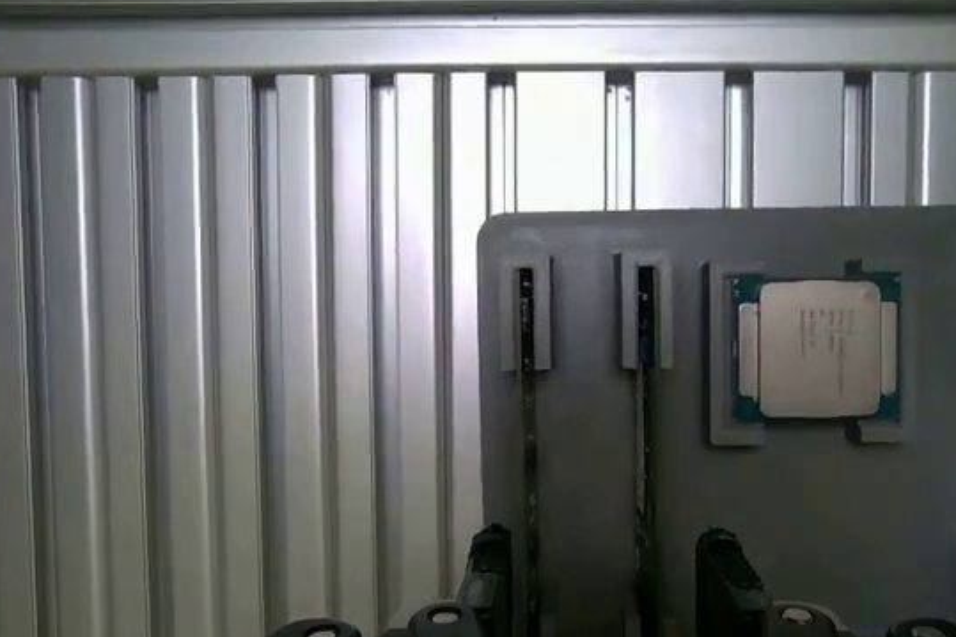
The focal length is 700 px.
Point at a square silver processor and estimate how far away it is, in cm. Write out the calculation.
Pixel: (822, 327)
Edges: (820, 281), (820, 417)
Apparent span = 417 - 281 = 136 px
Actual span ~ 4.2 cm
Depth = focal length * actual span / apparent span = 700 * 4.2 / 136 = 21.6 cm
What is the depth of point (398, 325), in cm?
23.3
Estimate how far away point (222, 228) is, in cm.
23.2
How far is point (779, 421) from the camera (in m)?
0.227
